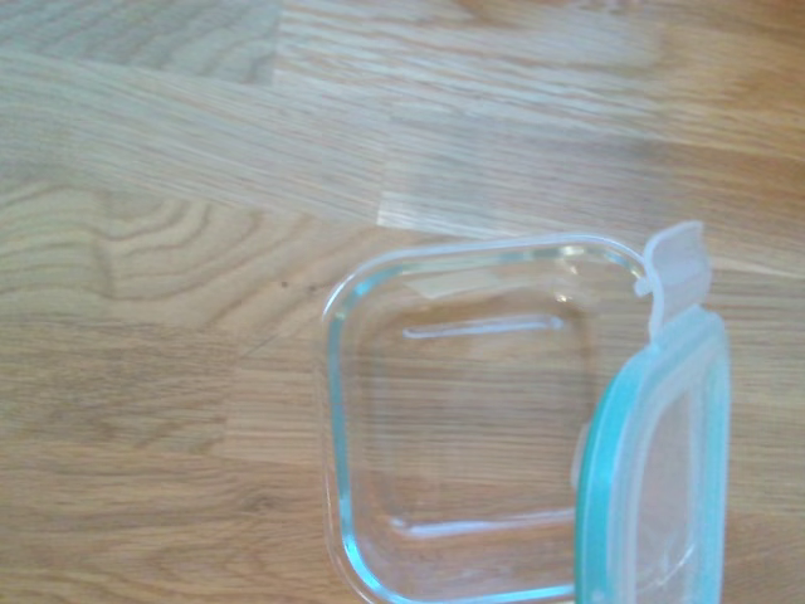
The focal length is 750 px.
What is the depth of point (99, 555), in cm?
30.2
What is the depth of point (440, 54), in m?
0.320
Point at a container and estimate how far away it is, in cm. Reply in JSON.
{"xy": [526, 447], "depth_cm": 31.6}
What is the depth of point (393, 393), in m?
0.313
